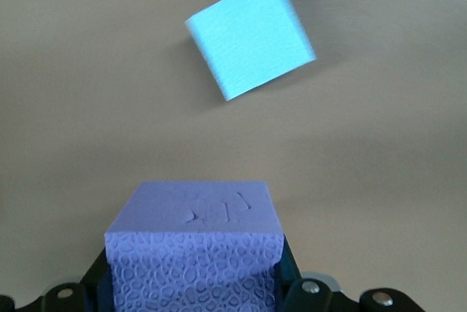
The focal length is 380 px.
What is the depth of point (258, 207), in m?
0.146
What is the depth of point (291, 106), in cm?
30.2
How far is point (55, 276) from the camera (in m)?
0.345
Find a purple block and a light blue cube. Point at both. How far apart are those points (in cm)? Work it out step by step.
Purple block: at (195, 248), depth ≈ 12.5 cm
Light blue cube: at (250, 38), depth ≈ 24.2 cm
Difference in the image plane ≈ 9.5 cm
Depth difference = 24.2 − 12.5 = 11.7 cm
Total distance = √(difference in the image plane² + depth difference²) = √(9.5² + 11.7²) = 15.1 cm
